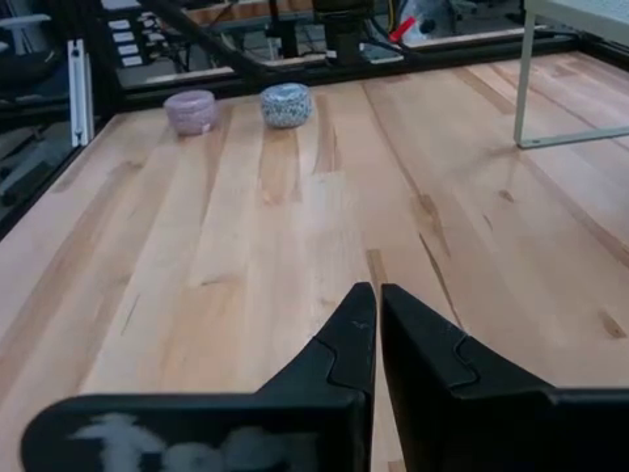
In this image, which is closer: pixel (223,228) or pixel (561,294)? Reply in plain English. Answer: Pixel (561,294) is nearer the lens.
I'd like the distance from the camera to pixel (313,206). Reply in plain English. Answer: Approximately 37.6 centimeters.
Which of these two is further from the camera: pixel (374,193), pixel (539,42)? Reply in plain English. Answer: I'd go with pixel (539,42).
